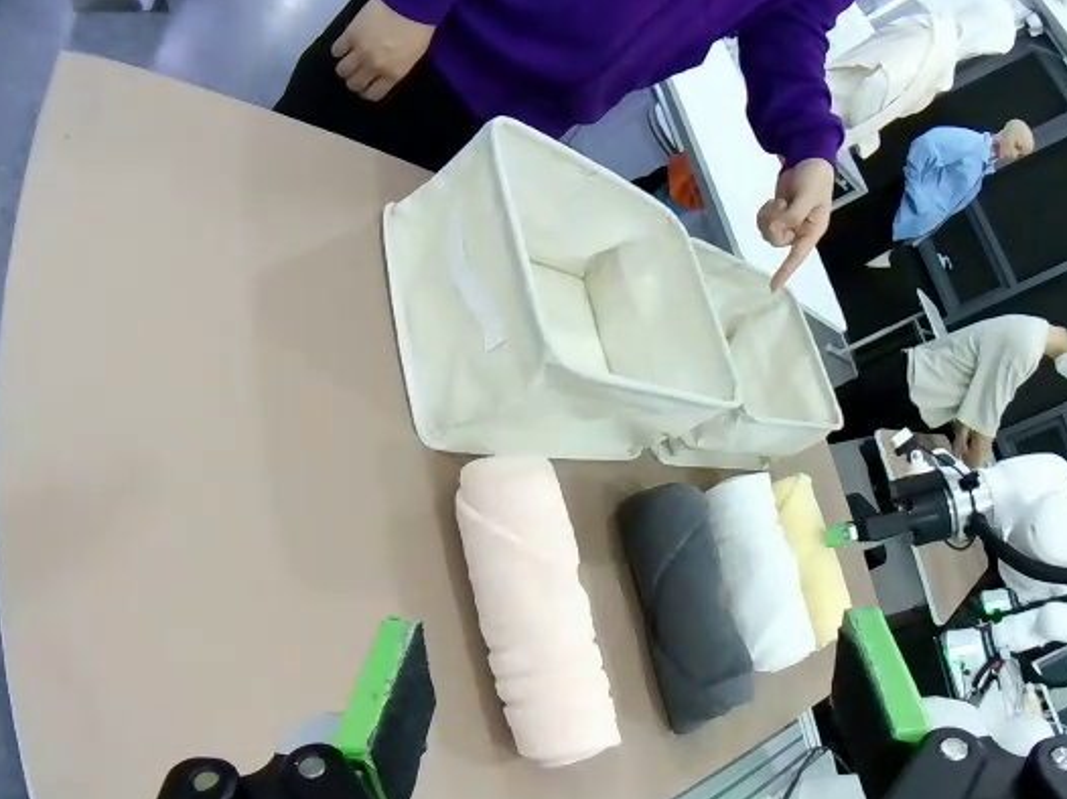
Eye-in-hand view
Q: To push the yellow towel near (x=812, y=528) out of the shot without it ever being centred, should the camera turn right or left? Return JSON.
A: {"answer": "left"}
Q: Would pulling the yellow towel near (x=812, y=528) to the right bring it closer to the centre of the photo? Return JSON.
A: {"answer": "no"}
